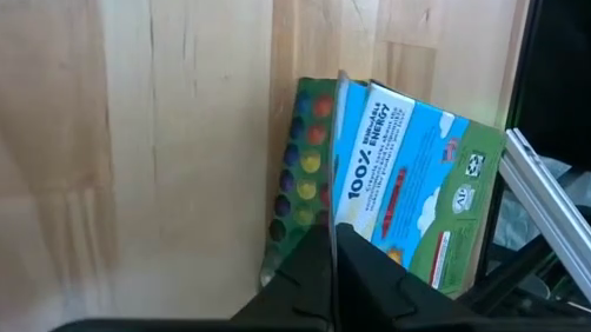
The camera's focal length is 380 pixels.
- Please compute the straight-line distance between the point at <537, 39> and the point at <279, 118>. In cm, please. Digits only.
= 19.8
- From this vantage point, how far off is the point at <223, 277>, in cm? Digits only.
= 10.5
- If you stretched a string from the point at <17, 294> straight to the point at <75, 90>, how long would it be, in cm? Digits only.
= 4.1
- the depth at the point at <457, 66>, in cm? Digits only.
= 16.6
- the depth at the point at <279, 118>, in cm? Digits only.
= 10.5
